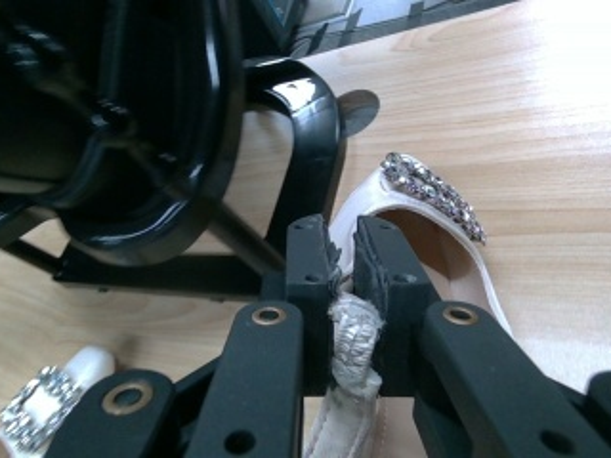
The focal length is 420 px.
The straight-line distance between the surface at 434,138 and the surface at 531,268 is 10.7 centimetres.
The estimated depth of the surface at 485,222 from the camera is 22.3 centimetres.
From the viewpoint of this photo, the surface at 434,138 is 26.9 centimetres away.
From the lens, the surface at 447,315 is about 7.3 centimetres away.
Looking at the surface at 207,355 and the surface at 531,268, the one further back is the surface at 207,355.
